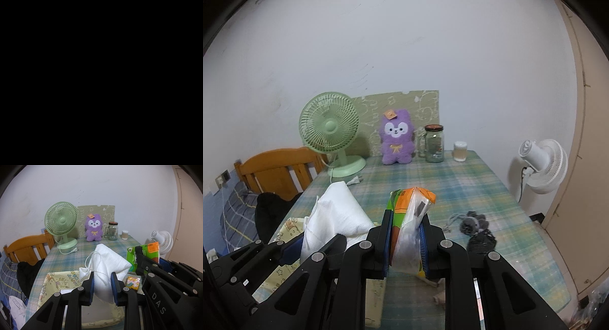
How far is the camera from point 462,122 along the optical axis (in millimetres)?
645

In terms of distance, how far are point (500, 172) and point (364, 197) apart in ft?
2.421

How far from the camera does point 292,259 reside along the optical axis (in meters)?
0.095

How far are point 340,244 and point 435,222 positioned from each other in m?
0.268

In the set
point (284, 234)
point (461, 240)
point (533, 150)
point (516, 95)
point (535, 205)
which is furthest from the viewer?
point (535, 205)

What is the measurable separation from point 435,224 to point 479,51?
719mm

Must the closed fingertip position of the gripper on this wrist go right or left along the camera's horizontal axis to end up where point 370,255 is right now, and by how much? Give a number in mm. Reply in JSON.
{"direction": "left", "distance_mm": 20}

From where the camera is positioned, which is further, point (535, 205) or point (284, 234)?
point (535, 205)

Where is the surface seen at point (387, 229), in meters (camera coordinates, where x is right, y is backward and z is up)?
(-0.011, -0.092, -0.034)

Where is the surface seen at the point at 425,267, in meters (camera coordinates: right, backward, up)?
(0.011, -0.069, -0.047)

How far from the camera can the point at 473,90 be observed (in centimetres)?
56.9

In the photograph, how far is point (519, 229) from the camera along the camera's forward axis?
282 millimetres

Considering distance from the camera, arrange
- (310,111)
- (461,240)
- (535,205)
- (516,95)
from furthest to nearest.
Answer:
(535,205), (516,95), (310,111), (461,240)

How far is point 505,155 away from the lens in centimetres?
71.9

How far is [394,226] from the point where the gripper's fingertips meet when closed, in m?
0.030

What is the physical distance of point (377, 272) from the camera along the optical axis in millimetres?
66

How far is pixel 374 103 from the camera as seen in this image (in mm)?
607

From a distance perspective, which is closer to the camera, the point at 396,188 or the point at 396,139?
the point at 396,188

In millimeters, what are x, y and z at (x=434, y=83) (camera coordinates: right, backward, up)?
(124, -565, 380)

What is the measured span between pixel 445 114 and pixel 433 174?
287 millimetres

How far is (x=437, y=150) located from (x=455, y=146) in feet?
0.248

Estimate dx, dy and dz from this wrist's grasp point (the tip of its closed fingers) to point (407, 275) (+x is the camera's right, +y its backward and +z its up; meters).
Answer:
(0.004, -0.111, -0.143)

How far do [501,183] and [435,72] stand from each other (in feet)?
1.642

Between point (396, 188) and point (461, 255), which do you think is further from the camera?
point (396, 188)

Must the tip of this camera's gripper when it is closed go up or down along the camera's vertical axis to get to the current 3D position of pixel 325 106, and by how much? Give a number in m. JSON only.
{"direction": "up", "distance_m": 0.253}

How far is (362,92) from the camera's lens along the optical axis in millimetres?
581

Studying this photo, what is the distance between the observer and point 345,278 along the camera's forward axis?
0.176ft
